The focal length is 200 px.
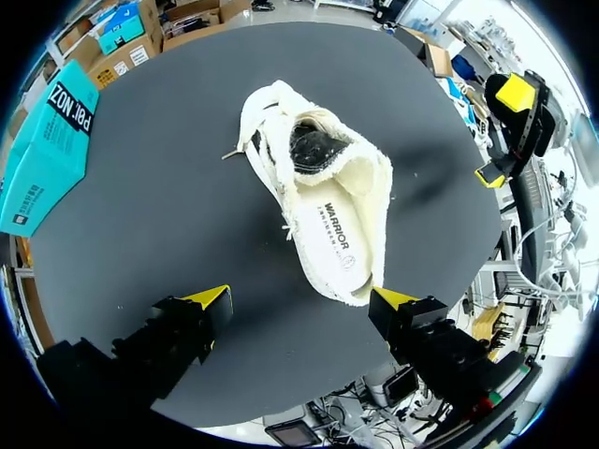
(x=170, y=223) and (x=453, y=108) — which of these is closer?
(x=170, y=223)

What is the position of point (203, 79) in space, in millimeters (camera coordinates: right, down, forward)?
(-157, -226, 229)

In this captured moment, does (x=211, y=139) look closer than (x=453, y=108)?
Yes

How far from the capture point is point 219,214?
0.682 ft

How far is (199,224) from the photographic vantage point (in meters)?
0.20

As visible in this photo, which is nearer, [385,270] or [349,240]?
[349,240]

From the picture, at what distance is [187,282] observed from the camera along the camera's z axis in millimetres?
189

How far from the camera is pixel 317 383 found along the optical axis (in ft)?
0.64

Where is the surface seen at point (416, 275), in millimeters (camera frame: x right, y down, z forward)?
(166, 81, 243)

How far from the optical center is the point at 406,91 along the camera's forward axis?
309 mm

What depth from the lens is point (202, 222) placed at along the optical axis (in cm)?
20.3

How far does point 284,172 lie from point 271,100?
0.357 feet

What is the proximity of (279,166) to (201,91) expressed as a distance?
0.23 meters

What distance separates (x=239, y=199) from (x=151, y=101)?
0.24 meters

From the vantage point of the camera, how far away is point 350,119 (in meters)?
0.26

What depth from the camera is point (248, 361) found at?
0.612ft

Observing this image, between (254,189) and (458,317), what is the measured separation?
74.21 inches

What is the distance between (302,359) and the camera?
0.651ft

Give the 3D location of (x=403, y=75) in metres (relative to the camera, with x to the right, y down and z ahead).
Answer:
(0.237, -0.335, 0.322)

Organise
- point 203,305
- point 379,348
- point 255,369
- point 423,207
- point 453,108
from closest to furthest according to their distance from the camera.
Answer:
point 203,305 < point 255,369 < point 379,348 < point 423,207 < point 453,108

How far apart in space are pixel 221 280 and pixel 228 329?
0.197ft

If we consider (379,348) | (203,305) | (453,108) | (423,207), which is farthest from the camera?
(453,108)

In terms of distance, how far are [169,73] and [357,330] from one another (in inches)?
19.96
